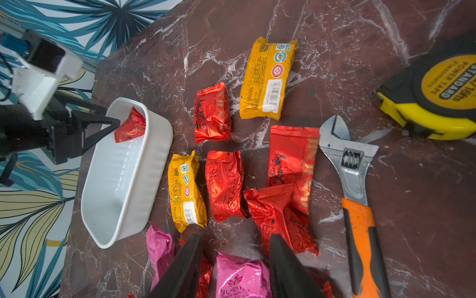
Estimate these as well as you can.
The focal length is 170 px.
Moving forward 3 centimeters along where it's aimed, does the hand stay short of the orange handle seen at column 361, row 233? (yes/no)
Yes.
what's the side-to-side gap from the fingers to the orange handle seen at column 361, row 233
Approximately 12.0 centimeters to the right.
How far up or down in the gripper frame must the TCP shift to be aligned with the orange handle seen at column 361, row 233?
Move 5.1 centimeters down.
